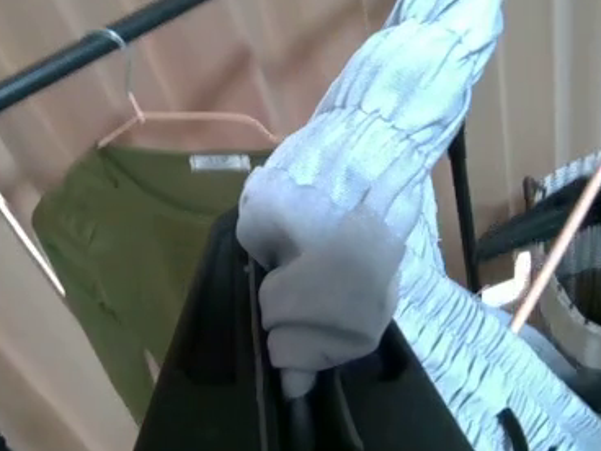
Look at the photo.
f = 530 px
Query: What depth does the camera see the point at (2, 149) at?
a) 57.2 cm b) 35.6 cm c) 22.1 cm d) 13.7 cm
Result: a
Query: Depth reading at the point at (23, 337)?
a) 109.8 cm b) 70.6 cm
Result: b
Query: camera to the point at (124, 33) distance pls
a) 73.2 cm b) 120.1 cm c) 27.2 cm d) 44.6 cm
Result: d
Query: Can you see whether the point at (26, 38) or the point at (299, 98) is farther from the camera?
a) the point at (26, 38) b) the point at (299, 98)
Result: b
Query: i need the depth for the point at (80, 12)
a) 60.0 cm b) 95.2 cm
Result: a
